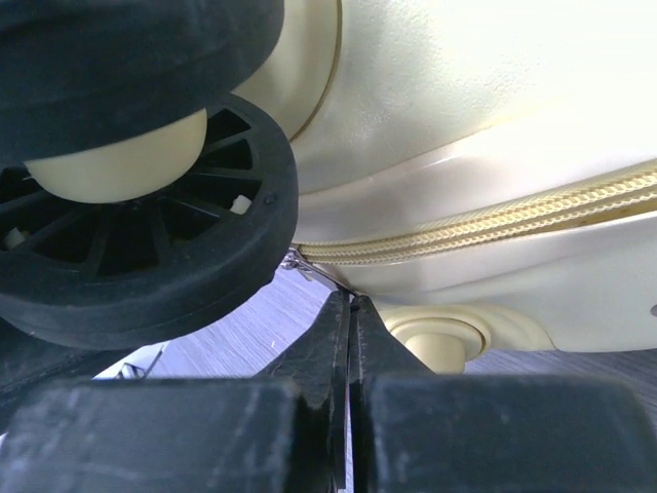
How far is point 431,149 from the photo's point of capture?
125 mm

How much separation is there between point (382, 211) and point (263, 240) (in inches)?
2.68

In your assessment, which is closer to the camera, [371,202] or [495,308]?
[371,202]

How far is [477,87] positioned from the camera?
112 mm

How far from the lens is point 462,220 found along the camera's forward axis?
131mm

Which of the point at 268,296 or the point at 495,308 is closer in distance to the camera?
the point at 495,308

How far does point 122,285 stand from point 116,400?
40 millimetres

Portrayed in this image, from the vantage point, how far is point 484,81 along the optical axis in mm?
111

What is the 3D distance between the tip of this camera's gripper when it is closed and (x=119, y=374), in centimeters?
65.3

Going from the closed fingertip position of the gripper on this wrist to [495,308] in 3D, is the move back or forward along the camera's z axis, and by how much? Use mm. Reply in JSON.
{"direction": "forward", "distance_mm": 23}

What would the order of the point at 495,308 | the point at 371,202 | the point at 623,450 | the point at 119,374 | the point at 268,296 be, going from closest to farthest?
the point at 623,450
the point at 371,202
the point at 495,308
the point at 268,296
the point at 119,374

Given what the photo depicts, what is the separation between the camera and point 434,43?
109mm

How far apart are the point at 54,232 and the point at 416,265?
0.337 ft

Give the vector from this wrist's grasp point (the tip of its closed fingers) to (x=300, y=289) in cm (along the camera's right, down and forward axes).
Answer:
(-3.6, 2.5, 31.8)

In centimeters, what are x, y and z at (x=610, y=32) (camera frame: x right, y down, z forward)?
(6.5, -4.9, 9.7)

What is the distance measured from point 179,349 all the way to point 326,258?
49.9 cm

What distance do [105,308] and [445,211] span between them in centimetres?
9.6

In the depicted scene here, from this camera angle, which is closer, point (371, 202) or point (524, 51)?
point (524, 51)

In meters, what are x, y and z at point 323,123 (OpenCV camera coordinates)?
(-0.001, -0.037, 0.135)

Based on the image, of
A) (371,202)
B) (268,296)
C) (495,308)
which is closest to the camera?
(371,202)

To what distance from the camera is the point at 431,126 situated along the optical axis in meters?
0.12

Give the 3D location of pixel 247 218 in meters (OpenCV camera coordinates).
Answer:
(-0.015, -0.005, 0.084)

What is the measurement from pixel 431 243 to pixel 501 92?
0.161 ft

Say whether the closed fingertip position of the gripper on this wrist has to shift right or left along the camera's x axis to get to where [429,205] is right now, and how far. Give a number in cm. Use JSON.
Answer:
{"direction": "right", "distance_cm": 2.3}

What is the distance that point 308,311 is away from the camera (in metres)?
0.44

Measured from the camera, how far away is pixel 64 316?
6.8cm

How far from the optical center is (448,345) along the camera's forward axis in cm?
18.4
